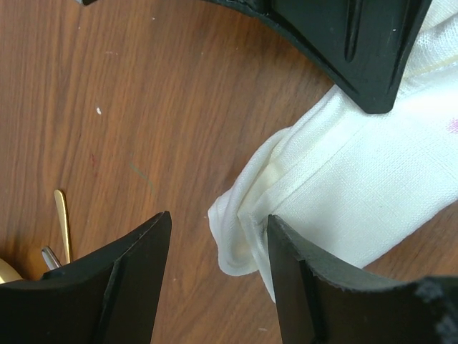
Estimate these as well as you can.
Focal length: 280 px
From the tips of the fingers, how far is it to the cloth at (355, 179)?
[1] 7.8 centimetres [2] 2.5 centimetres [3] 1.4 centimetres [4] 4.4 centimetres
Answer:
1
What distance separates the slim gold utensil at (61, 203) from the camera?
[1] 26.9 centimetres [2] 12.5 centimetres [3] 8.5 centimetres [4] 18.3 centimetres
Answer:
1
how far left or right do the fingers have to go to be in line with the slim gold utensil at (61, 203)
[1] left 15.9 centimetres [2] right 15.9 centimetres
Answer:
1
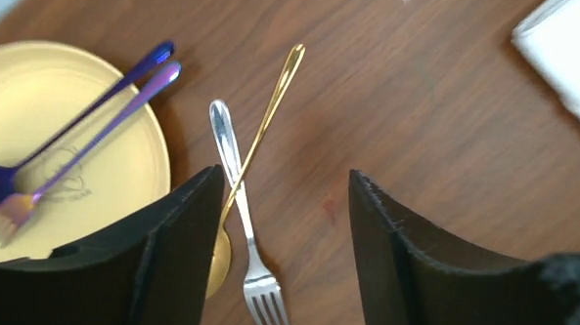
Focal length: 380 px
From the tips of the fingers, how far is it to the slim gold utensil at (222, 257)?
[1] 17.6 centimetres [2] 4.5 centimetres [3] 8.9 centimetres
Answer:
1
What distance separates the silver utensil at (261, 286) from the camera?
[1] 29.0 centimetres [2] 17.5 centimetres [3] 48.0 centimetres [4] 10.6 centimetres
Answer:
1
how far left or right do the fingers have to go to be in line with the silver utensil at (261, 286)
[1] left 2.5 centimetres [2] right 2.5 centimetres
Answer:
1
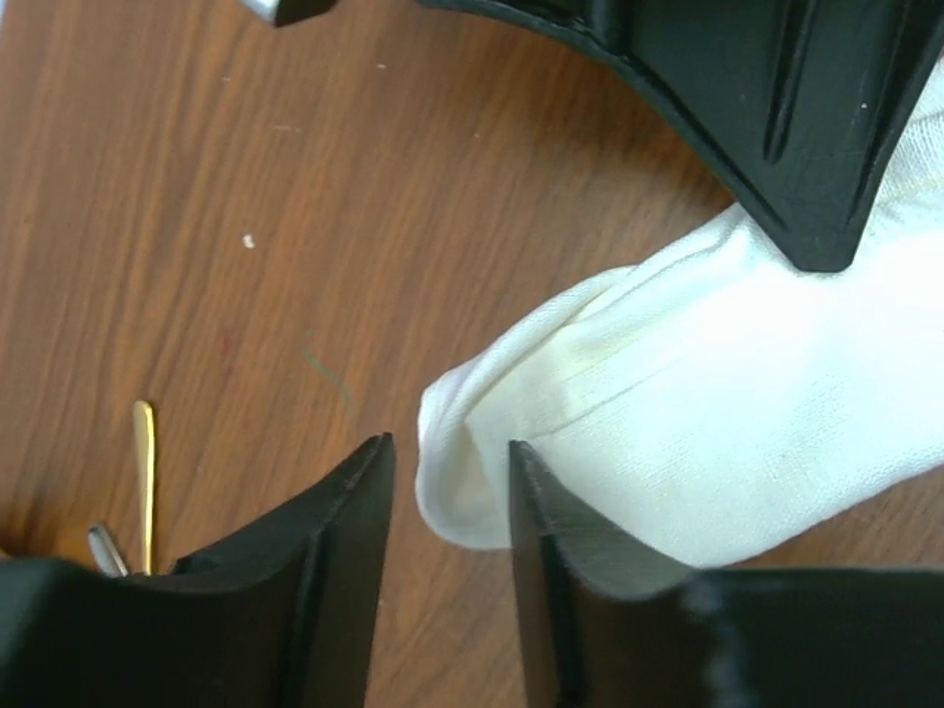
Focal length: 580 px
From the tips of the fingers, how far is it to the slim gold utensil at (142, 413)?
[1] 18.8 centimetres [2] 40.9 centimetres
Answer:
1
What distance separates the cloth at (723, 397) from the camera?
[1] 9.5 centimetres [2] 3.8 centimetres [3] 15.1 centimetres [4] 6.0 centimetres
Answer:
3
how far left or right do the fingers have to go to be in line with the cloth at (723, 397)
[1] left 7.2 centimetres [2] right 7.2 centimetres
Answer:
2
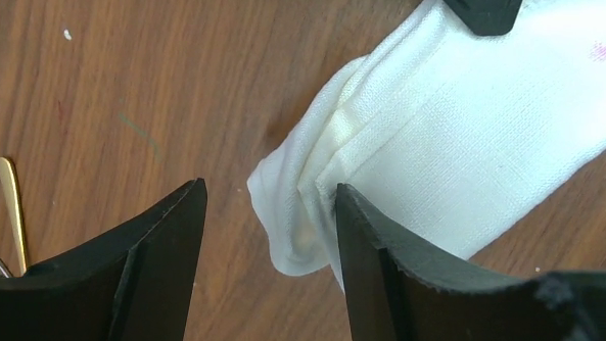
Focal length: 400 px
From the tips of the fingers, how far is it to the cloth at (456, 128)?
[1] 7.5 centimetres [2] 5.1 centimetres [3] 16.3 centimetres [4] 11.1 centimetres
Answer:
1
What distance separates the slim gold utensil at (4, 163) from the camera?
[1] 47.9 centimetres [2] 24.6 centimetres
Answer:
2
how far left or right do the fingers have to go to be in line with the slim gold utensil at (4, 163)
[1] right 17.1 centimetres [2] left 17.1 centimetres
Answer:
2
